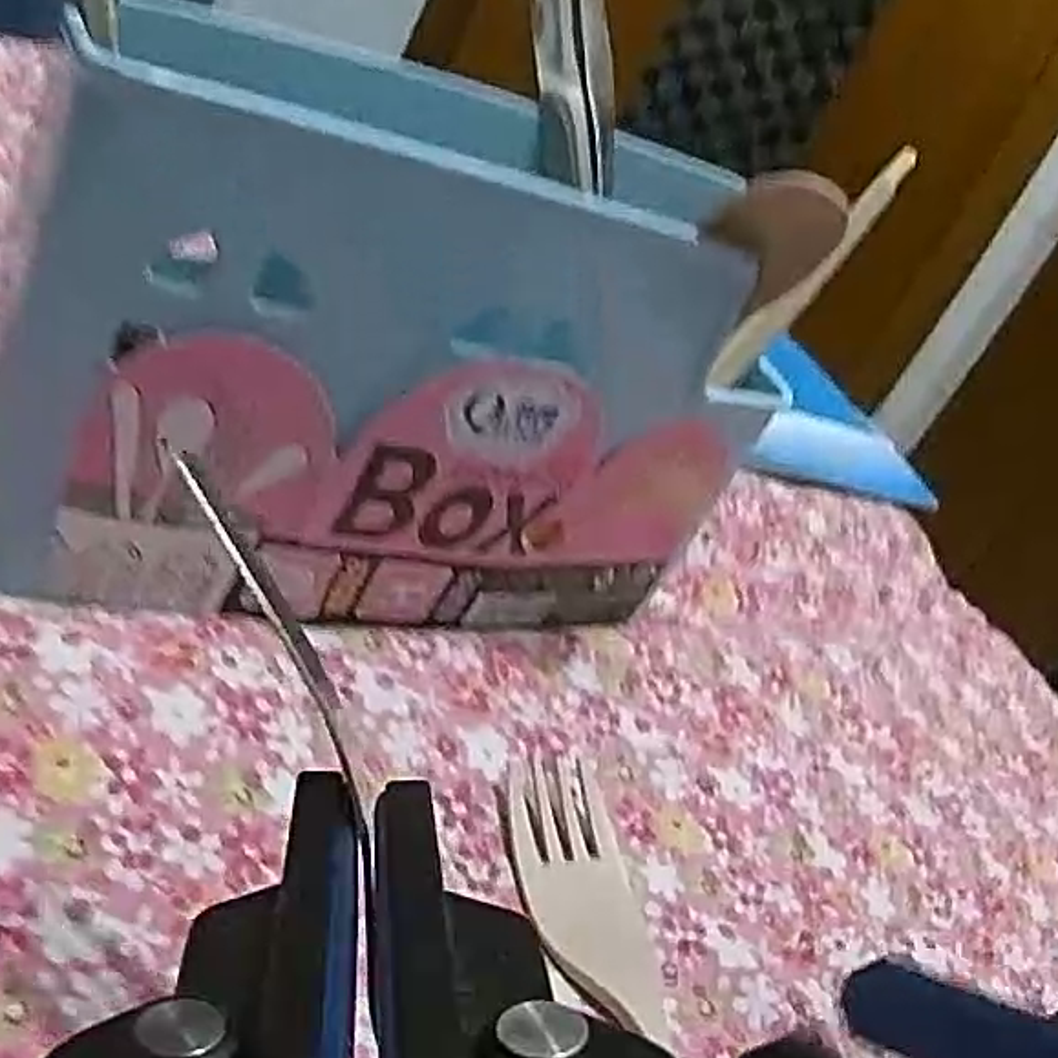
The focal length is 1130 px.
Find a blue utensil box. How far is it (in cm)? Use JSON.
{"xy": [307, 265], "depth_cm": 19.7}
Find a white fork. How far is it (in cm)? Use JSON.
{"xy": [581, 901], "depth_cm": 21.9}
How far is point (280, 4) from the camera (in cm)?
149.1
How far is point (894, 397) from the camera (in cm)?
158.0
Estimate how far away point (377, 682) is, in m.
0.245
